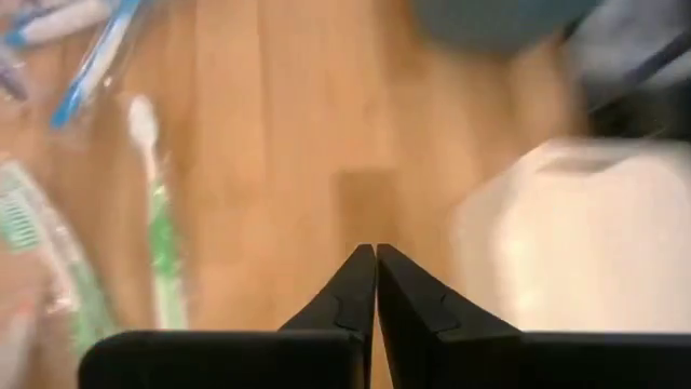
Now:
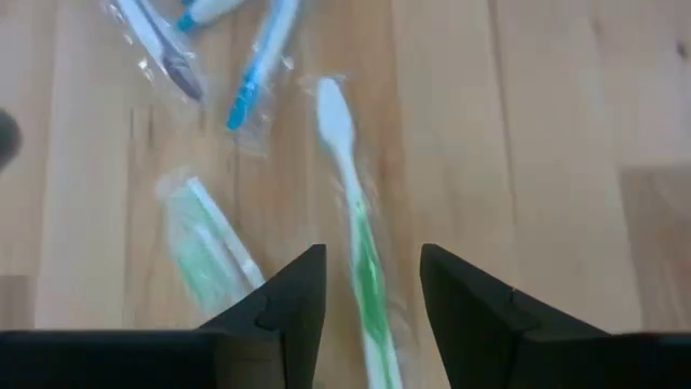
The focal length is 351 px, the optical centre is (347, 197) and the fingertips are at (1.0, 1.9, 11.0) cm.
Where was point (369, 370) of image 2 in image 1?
[156, 298]
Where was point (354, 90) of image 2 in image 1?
[163, 104]
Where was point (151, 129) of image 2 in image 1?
out of view
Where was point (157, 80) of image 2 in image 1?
out of view
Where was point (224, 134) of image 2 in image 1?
[47, 129]
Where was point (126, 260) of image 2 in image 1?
out of view
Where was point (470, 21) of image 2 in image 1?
[248, 69]
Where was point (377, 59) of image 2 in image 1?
[180, 86]
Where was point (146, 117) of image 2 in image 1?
out of view
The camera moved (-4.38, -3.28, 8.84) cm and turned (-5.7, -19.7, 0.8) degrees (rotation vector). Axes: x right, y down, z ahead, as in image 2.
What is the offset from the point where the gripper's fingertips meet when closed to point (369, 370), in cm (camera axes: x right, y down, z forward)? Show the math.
Match in image 1: (156, 298)
Lens distortion: small
Without the rotation = (156, 298) rotated by (5.7, 19.7, -0.8) degrees = (296, 254)
Parallax in y = 254 − 370 = -116 px
Pixels from centre = 254 − 197 = 57 px
Depth = (focal length × move down − pixels from centre × move ahead) ÷ parallax = (351 × (-3.28) − 57 × 8.84) ÷ (-116) = (-1151.28 − 503.88) ÷ (-116) = -1655.16 ÷ (-116) = 14.3 cm
Right of the camera = (x − centre x) × depth ÷ focal length = (369 − 347) × 14.3 ÷ 351 = 0.9 cm
Down from the camera = (y − centre y) × depth ÷ focal length = (370 − 197) × 14.3 ÷ 351 = 7.0 cm
Offset = (right, down, depth) − fingertips = (0.9, 7.0, 14.3) − (1.0, 1.9, 11.0) = (-0.1, 5.1, 3.3) cm
Between the fingers? no
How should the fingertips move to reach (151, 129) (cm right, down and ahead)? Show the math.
Match in image 1: out of view, so can't triangulate
Estimated depth ≈ 17.1 cm
Right of the camera ≈ -9.7 cm
Down from the camera ≈ -3.4 cm
Offset = (right, down, depth) − fingertips = (-9.7, -3.4, 17.1) − (1.0, 1.9, 11.0) = (-10.7, -5.3, 6.1) cm
Between the fingers? no
